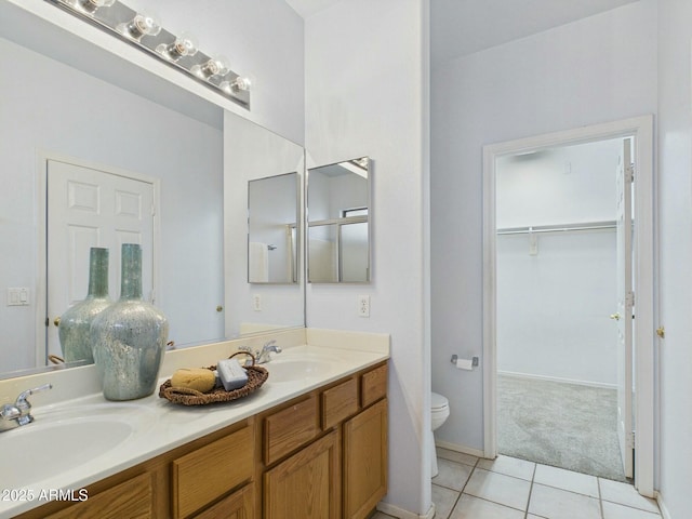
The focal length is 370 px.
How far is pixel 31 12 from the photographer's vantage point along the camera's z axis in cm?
116

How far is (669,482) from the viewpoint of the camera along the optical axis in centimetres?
180

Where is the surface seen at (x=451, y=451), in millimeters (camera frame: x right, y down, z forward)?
(753, 1370, 2623)

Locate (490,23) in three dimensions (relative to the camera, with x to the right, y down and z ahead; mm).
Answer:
(931, -1524, 2369)

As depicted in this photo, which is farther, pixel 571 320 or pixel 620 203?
pixel 571 320

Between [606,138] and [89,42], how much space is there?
266 centimetres

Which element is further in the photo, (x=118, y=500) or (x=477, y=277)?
(x=477, y=277)

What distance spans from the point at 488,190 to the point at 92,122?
2276 millimetres

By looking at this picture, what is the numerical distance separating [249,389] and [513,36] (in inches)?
108

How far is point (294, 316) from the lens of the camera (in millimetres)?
2160

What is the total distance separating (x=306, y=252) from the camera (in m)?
2.24

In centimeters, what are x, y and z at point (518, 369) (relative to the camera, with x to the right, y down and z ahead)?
(208, 132, 442)

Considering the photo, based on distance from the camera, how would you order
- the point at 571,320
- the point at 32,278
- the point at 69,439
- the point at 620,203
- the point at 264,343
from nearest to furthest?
the point at 69,439, the point at 32,278, the point at 264,343, the point at 620,203, the point at 571,320

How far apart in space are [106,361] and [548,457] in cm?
270

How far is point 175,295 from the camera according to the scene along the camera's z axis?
1.55 meters

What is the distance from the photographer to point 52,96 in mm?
1205

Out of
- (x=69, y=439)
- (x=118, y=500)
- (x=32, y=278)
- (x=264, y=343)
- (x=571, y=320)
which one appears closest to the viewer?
(x=118, y=500)

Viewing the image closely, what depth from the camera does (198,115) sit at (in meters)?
1.68

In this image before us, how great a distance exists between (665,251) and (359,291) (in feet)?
5.28

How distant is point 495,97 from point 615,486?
256 centimetres

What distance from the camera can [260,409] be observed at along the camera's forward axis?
1135 millimetres

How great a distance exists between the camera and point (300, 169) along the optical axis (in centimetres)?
224

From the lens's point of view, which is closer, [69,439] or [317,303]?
[69,439]
